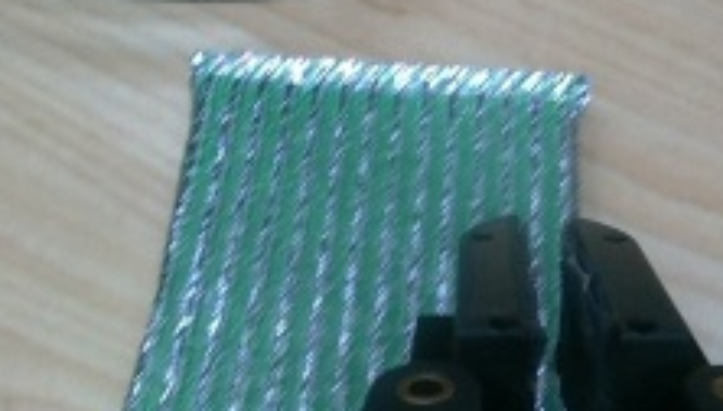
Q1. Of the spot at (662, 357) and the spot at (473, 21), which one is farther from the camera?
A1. The spot at (473, 21).

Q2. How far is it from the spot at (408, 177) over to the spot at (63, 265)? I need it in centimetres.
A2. 7.9 cm.

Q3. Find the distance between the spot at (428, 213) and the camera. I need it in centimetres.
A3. 16.2 cm.

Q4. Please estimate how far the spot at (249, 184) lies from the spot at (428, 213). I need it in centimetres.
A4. 4.2 cm.

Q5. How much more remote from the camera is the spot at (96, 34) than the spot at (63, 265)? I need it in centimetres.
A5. 3.2 cm.

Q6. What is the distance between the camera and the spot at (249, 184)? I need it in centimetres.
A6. 17.0 cm.

